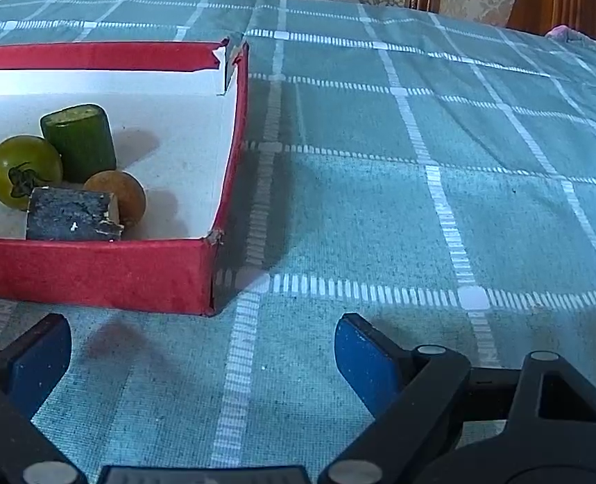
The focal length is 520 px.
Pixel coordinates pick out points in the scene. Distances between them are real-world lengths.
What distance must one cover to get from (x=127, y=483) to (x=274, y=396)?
0.349 feet

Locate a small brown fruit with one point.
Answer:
(117, 191)

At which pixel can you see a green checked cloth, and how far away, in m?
(452, 181), 0.272 m

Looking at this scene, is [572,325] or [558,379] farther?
[572,325]

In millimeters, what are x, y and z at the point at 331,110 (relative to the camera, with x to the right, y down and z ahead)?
(23, -83, 323)

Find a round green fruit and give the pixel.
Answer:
(23, 172)

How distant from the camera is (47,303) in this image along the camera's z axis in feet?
0.560

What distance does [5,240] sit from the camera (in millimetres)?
145

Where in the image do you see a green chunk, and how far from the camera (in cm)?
(79, 137), 21.4 cm

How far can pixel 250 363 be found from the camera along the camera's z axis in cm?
16.7

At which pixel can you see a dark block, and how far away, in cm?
[71, 215], 16.0 cm

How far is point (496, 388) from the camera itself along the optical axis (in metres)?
0.092

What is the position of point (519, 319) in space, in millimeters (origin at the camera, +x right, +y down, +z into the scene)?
(91, 32, 196)

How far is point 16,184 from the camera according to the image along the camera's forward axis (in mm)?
191

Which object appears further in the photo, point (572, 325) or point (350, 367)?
point (572, 325)

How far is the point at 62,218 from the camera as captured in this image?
159 mm

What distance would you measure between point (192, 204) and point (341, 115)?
5.30 inches

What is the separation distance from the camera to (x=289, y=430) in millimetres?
150

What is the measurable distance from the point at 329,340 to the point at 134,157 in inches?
5.51

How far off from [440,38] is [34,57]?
0.388m

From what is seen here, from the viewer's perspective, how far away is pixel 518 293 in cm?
20.8

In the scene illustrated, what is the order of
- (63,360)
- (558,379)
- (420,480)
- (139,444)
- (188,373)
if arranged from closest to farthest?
(420,480), (558,379), (63,360), (139,444), (188,373)
